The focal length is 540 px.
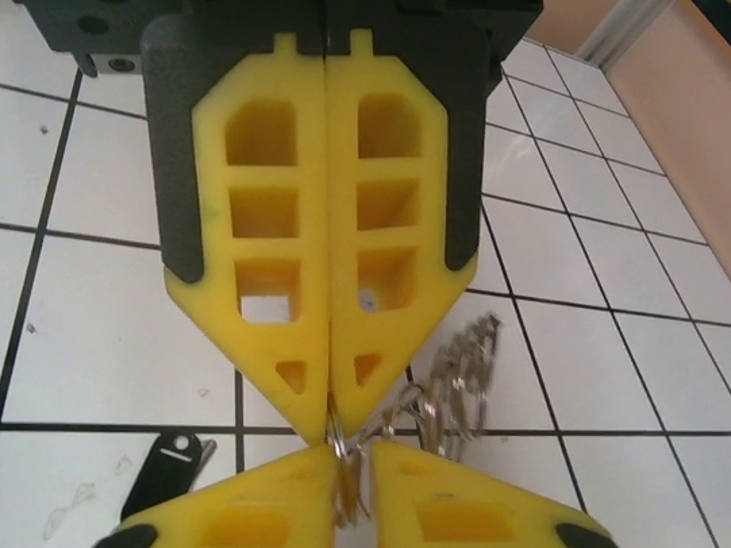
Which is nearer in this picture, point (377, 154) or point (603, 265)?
point (377, 154)

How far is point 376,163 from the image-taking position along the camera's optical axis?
0.086 m

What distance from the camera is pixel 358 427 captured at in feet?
0.300

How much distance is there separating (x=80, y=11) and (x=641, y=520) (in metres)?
0.373

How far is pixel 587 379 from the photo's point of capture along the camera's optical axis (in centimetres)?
37.3

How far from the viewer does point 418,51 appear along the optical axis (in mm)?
85

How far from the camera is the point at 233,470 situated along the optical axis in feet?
0.779

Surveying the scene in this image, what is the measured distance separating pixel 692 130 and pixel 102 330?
2.251 ft

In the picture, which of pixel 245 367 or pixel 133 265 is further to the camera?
pixel 133 265

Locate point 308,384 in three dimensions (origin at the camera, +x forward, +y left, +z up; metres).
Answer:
(0.087, 0.009, -0.018)

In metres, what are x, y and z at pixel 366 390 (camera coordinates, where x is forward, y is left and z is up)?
(0.090, 0.000, -0.020)

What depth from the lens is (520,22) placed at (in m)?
0.114

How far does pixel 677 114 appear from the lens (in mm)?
672

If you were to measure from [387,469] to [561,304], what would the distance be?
0.360 m

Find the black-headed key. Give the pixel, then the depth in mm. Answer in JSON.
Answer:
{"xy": [166, 470], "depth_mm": 225}

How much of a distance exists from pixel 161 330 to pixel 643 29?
29.77 inches

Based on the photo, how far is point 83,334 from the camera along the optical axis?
0.791 feet

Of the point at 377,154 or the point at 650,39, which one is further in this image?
the point at 650,39
